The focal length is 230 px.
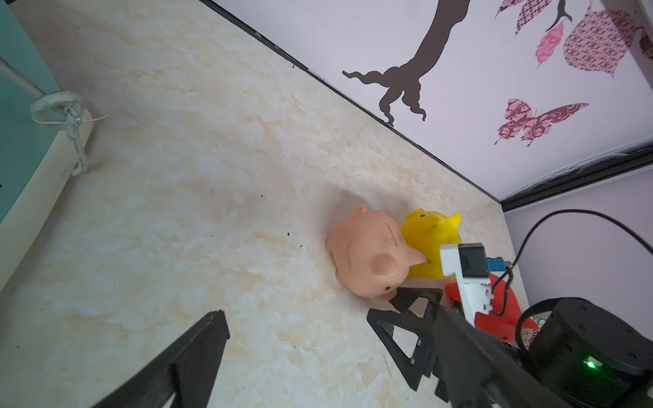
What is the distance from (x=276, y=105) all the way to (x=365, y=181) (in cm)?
21.9

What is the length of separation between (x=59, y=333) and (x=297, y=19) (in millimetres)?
546

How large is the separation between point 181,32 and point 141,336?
1.356 ft

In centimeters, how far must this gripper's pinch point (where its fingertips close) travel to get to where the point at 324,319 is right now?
24.8

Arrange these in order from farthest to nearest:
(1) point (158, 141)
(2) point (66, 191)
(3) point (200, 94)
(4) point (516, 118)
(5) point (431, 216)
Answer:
(4) point (516, 118) > (5) point (431, 216) > (3) point (200, 94) > (1) point (158, 141) > (2) point (66, 191)

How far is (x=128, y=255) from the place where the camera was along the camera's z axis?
0.777 feet

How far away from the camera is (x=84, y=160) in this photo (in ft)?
0.700

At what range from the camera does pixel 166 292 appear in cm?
24.1

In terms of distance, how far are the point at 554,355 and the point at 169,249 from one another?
1.284 ft

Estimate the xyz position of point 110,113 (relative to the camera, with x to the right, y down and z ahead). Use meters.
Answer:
(-0.265, -0.094, 0.277)

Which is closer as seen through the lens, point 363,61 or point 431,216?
point 431,216

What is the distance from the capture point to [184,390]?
0.075 m

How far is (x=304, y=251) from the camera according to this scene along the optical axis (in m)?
0.340

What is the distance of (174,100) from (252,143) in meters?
0.117

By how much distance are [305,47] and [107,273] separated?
498 mm

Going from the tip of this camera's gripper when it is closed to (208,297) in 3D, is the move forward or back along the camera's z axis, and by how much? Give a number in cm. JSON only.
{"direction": "forward", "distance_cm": 16.3}

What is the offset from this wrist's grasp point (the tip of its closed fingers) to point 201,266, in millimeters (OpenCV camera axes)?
(-149, 26, 171)

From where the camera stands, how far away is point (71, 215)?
0.740 ft

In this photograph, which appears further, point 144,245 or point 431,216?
point 431,216

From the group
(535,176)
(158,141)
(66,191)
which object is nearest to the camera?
(66,191)

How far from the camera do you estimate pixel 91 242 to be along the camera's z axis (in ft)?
0.742

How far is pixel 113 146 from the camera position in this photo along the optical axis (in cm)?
26.5

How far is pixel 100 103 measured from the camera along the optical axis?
0.902 feet

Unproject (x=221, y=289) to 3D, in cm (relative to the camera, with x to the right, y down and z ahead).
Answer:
(-12.6, 10.3, 26.8)

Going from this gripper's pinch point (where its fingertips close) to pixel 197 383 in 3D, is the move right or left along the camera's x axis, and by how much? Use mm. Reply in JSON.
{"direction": "left", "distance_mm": 46}

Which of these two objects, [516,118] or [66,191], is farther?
[516,118]

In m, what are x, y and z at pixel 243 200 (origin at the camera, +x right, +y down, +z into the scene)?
(-0.120, 0.005, 0.322)
